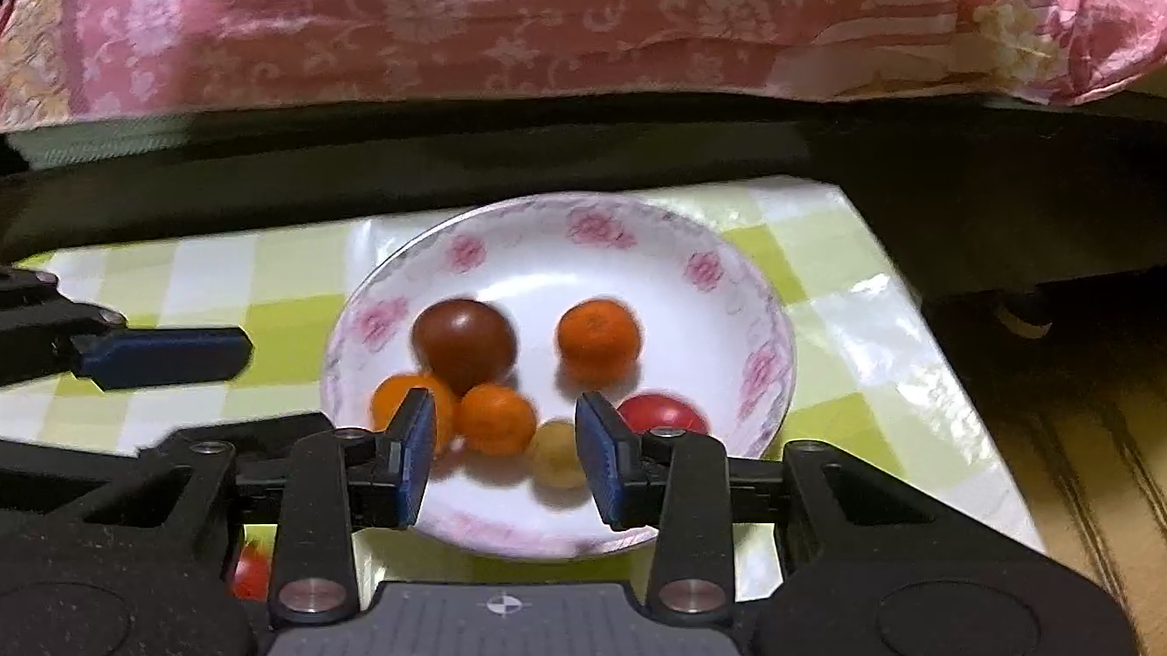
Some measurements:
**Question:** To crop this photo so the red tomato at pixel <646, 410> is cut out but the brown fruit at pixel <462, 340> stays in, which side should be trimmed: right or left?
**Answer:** Right.

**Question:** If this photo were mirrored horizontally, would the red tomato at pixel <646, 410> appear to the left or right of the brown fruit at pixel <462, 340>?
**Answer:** Left.

